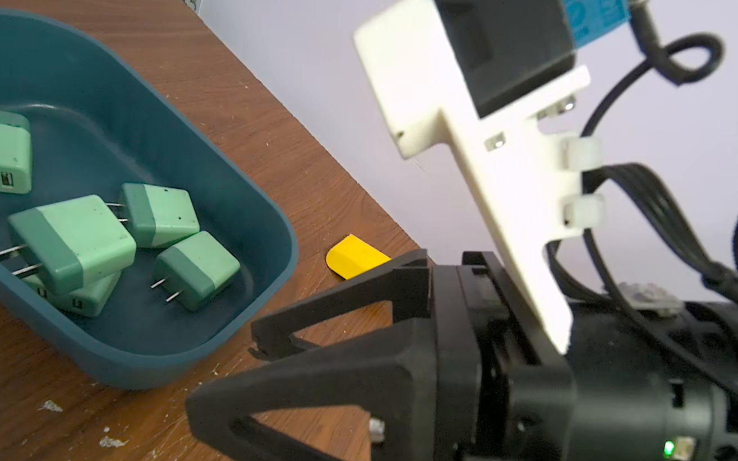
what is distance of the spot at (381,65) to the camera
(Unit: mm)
98 millimetres.
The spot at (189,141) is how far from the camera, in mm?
306 millimetres.
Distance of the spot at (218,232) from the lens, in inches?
12.9 inches.
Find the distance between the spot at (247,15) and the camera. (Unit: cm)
57.7 centimetres.
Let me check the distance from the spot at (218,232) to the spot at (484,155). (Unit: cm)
28.0 centimetres.
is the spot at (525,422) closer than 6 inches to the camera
Yes.
